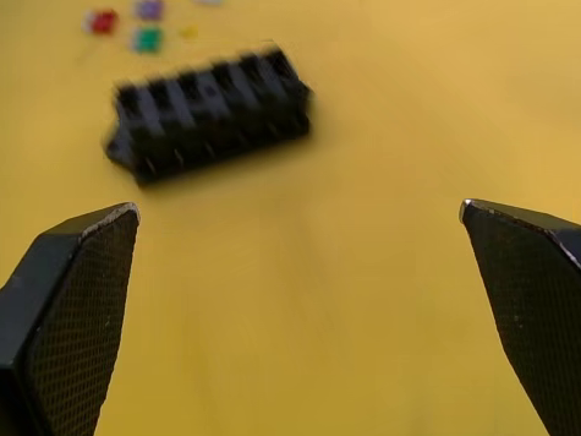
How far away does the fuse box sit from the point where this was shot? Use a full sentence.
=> The range from the camera to the fuse box is 0.216 m.
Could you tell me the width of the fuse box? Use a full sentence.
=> The width across the fuse box works out to 0.046 m.
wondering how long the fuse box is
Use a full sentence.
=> End to end, the fuse box spans about 0.101 m.
